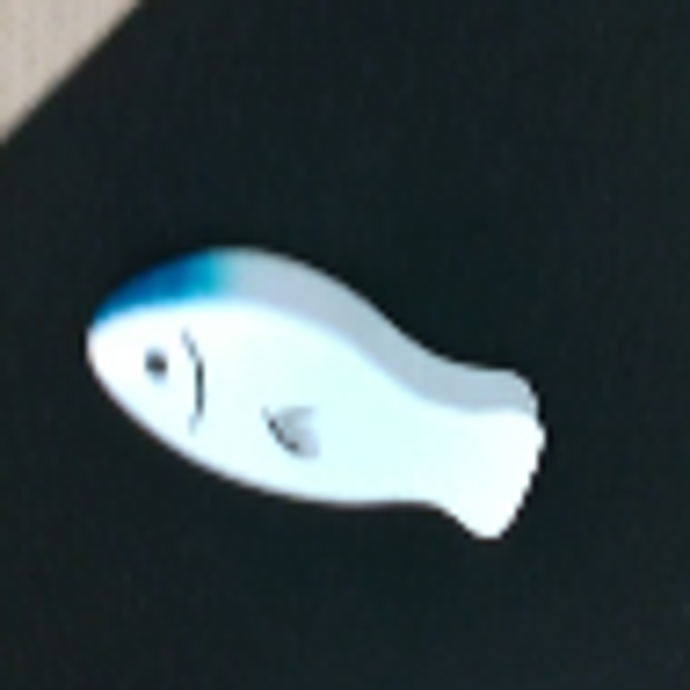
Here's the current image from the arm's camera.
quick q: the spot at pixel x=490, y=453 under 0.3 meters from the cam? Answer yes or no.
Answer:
Yes
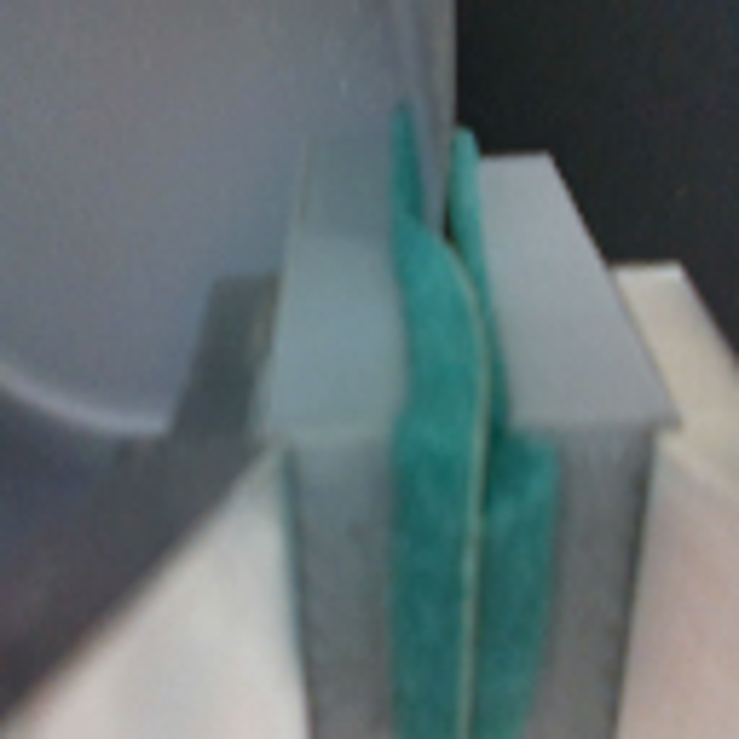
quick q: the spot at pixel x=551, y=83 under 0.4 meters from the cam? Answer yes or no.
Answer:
Yes
